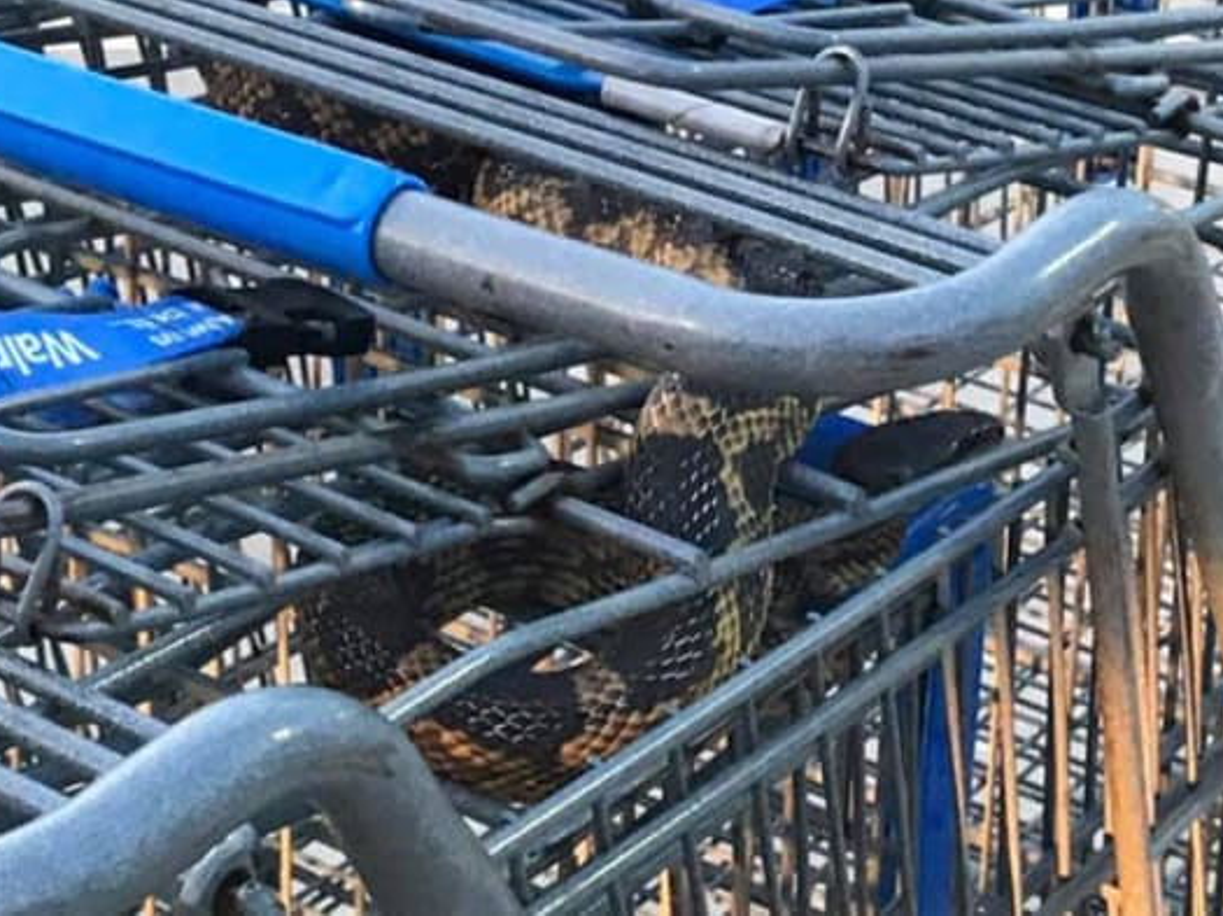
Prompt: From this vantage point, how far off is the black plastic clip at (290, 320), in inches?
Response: 49.1 in or so.

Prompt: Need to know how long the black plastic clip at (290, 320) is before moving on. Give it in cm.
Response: Estimated 6.5 cm.

